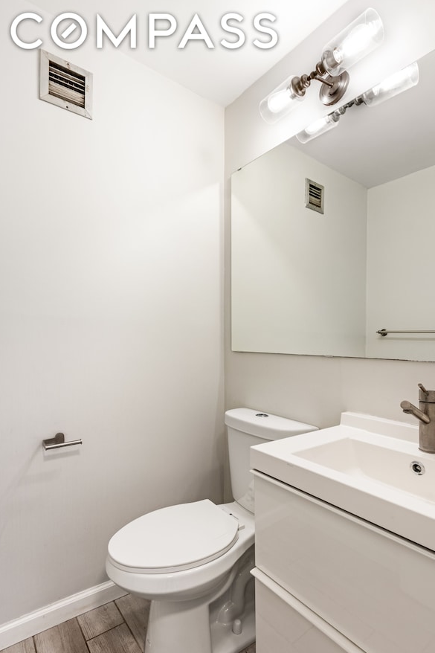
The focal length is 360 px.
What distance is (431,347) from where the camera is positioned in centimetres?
109

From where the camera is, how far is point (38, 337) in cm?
134

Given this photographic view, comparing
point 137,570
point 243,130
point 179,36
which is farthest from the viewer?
point 243,130

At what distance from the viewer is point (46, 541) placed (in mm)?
1330

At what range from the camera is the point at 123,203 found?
1568mm

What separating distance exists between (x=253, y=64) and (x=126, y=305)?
1.23 m

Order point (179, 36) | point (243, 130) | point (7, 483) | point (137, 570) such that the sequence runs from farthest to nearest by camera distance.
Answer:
point (243, 130), point (179, 36), point (7, 483), point (137, 570)

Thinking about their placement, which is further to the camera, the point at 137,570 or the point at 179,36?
the point at 179,36

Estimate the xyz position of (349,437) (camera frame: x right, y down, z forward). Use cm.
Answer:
(43, 36, 115)

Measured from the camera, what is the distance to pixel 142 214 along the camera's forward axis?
162 centimetres

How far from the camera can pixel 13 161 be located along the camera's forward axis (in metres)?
1.30

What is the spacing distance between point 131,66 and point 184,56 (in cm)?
24

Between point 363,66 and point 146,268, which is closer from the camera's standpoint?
point 363,66

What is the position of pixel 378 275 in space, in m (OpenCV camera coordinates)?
(0.56, -0.17, 1.24)

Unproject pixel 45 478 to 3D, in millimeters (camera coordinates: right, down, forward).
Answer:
(-657, 582, 1342)

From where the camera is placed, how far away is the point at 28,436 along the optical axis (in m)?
1.31

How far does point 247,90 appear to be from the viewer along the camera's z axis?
1.82 m

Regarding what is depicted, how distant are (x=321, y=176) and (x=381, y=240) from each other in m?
0.42

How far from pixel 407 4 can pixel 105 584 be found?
239 cm

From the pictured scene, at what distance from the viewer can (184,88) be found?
1797 mm

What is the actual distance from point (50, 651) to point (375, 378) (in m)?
1.48

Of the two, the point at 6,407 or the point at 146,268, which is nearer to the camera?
the point at 6,407

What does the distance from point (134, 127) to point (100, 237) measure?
53cm
